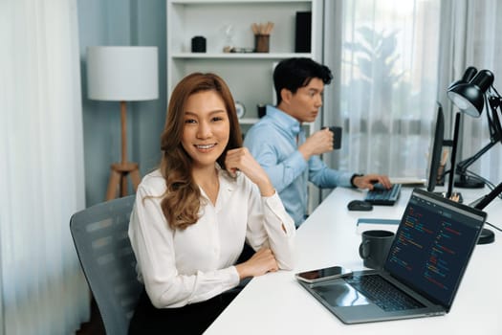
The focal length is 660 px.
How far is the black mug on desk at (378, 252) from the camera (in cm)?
186.0
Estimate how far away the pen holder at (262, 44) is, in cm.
393.2
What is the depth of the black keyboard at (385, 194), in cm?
293.2
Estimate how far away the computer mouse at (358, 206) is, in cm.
272.5
